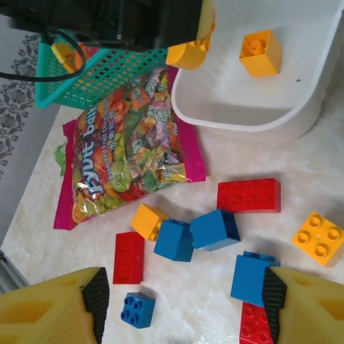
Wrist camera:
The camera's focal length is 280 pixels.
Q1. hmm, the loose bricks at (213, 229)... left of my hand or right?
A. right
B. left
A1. A

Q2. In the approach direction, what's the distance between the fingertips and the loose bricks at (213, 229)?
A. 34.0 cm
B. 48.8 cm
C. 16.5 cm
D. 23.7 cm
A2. C

